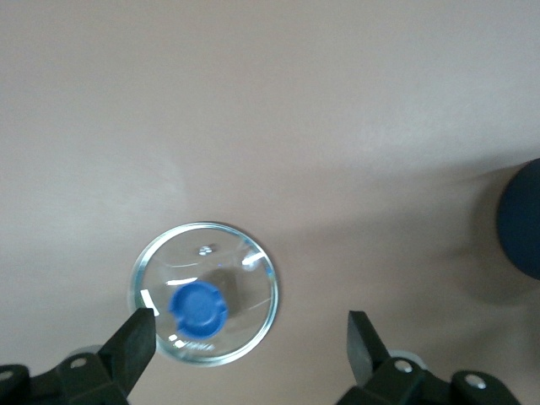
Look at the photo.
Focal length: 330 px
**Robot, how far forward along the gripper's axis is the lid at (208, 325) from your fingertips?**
17 cm

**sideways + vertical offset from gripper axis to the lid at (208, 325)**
Left 6 cm / down 8 cm

